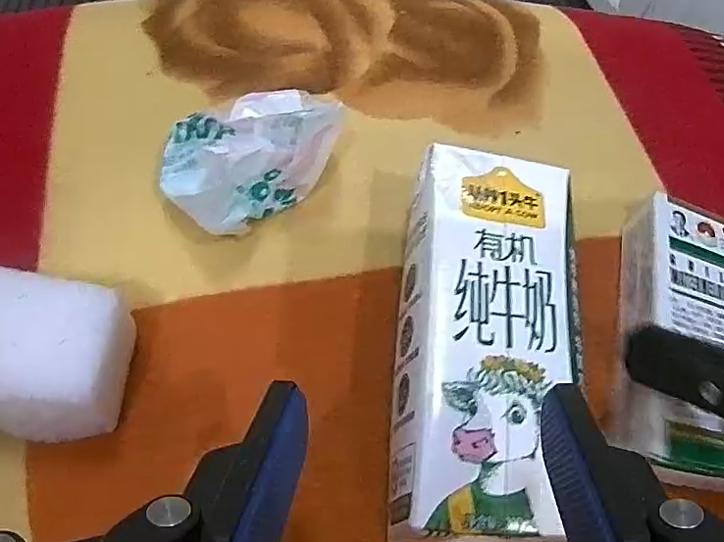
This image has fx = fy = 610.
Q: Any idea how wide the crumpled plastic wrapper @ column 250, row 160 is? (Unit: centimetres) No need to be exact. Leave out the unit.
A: 4
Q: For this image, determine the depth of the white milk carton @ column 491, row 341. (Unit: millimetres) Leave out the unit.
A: 158
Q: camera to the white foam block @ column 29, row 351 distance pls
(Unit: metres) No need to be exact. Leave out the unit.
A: 0.13
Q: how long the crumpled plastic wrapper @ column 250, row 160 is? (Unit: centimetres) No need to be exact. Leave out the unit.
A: 6
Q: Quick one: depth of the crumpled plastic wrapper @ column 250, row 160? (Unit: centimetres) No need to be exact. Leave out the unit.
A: 18
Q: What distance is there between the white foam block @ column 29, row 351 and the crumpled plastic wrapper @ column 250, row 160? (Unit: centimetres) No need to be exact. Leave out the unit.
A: 9
